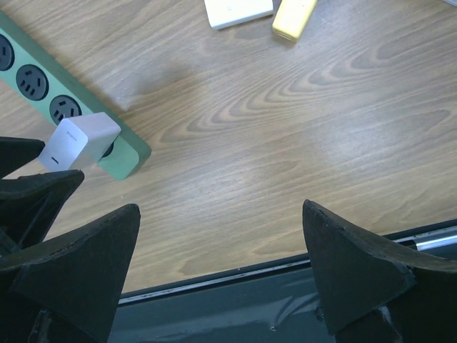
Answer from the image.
### If the yellow bottle at (294,12) were pushed straight toward the white plug at (81,138), which way would it move from the camera's view, right or left?
left

### If the arm picks up objects in order from the left of the image to the right, which does it grab first, the yellow bottle at (294,12) or the white plug at (81,138)?
the white plug

### If you rotated this photo by 180 degrees, would the white plug at (81,138) be the higher of the two, compared with the yellow bottle at (294,12)?
yes

